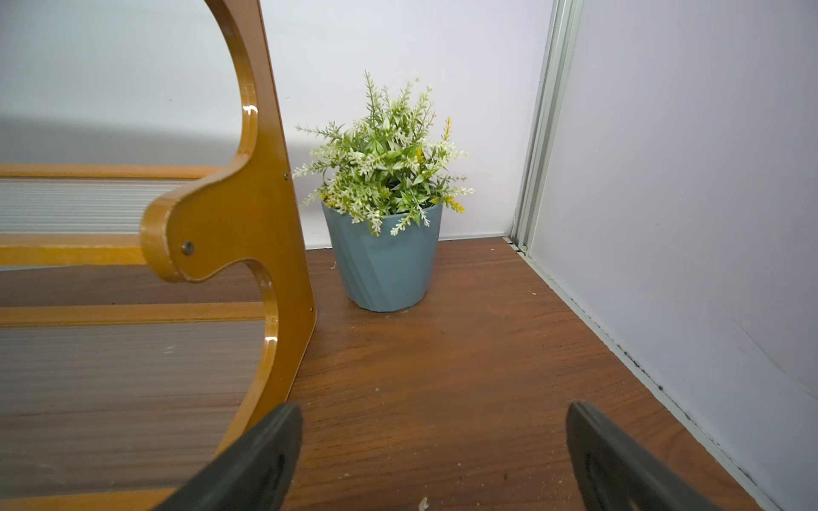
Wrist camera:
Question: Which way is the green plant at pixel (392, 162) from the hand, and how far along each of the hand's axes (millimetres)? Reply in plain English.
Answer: It's 29 mm left, 43 mm up and 213 mm forward.

